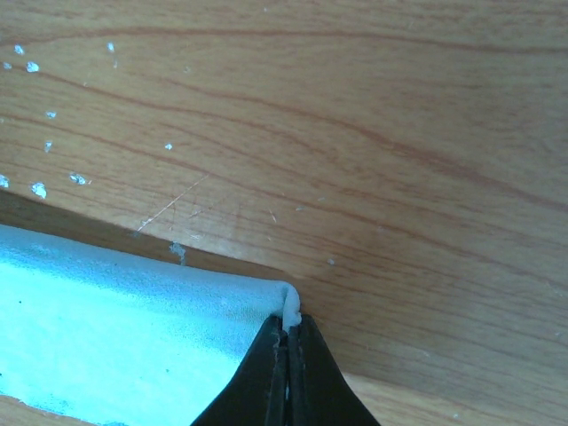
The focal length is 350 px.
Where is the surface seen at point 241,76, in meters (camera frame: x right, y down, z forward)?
(-0.010, -0.033, 0.085)

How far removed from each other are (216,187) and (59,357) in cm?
7.8

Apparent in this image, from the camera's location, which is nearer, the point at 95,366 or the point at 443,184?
the point at 443,184

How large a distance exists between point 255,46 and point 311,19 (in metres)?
0.014

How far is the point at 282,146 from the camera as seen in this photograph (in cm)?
8.7

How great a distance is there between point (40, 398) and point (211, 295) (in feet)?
0.256

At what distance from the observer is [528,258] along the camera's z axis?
0.083m

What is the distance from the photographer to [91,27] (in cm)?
8.8

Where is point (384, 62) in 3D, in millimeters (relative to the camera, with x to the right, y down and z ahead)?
(23, -34, 79)

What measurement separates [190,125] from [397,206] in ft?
0.184

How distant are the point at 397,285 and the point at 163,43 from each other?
0.280ft

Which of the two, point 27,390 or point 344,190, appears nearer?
point 344,190

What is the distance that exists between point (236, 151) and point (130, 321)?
2.36 inches

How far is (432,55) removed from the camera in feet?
0.253

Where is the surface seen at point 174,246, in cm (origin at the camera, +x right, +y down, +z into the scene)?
(-3.1, 1.0, 9.8)

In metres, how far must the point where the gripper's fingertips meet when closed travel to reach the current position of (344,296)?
0.018

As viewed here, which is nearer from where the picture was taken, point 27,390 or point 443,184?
point 443,184

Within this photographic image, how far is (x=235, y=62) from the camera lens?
84mm

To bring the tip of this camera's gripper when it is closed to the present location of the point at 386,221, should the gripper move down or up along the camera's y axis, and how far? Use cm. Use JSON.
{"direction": "up", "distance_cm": 3.0}

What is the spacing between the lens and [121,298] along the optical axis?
0.323 feet

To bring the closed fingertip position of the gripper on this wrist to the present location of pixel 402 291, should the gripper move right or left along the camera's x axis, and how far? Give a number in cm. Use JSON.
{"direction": "right", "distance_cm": 2.9}

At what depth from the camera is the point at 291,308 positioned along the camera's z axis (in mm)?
90

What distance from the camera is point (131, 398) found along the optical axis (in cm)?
11.0

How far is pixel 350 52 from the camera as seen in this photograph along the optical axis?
0.261ft

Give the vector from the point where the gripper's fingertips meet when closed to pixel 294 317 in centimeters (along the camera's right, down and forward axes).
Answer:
(0.1, -0.6, -0.7)
